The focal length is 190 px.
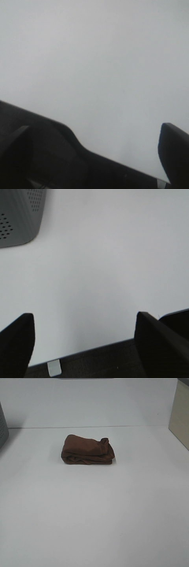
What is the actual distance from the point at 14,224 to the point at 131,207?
27.0cm

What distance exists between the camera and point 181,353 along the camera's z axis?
78 mm

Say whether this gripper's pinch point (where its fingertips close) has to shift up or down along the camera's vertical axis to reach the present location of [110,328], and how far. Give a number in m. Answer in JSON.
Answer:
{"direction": "down", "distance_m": 0.053}

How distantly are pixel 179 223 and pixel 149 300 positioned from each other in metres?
0.20

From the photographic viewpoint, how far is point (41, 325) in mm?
348

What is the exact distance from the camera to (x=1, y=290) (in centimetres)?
37.5

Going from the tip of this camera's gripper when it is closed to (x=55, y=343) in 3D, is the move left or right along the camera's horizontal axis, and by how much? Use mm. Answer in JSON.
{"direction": "left", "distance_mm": 60}

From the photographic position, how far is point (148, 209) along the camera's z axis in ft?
1.50

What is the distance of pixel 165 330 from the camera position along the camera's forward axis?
0.316 ft

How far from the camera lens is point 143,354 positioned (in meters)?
0.11

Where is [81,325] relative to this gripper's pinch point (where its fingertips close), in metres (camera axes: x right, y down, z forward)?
(-0.017, 0.048, 0.227)

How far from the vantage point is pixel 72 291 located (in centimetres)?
37.5

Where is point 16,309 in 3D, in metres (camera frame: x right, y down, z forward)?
(-0.146, 0.048, 0.361)

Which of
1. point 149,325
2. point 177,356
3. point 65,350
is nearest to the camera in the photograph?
point 177,356

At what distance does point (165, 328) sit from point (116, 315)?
0.26 m

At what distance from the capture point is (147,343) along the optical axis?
0.10 meters

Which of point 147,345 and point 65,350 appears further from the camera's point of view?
point 65,350

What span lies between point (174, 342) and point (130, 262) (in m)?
0.33

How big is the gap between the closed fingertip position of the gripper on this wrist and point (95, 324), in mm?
233

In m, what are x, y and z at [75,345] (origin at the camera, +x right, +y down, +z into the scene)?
(-0.032, 0.105, 0.336)

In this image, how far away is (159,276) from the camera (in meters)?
0.39

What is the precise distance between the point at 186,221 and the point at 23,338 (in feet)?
1.47

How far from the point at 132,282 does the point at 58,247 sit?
0.17 meters

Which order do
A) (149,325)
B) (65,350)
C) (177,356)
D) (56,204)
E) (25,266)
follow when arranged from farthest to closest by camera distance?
(56,204), (25,266), (65,350), (149,325), (177,356)

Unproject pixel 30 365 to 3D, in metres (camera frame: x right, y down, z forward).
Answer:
(-0.105, 0.134, 0.323)

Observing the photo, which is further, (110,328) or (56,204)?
(56,204)

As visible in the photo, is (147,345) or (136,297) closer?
(147,345)
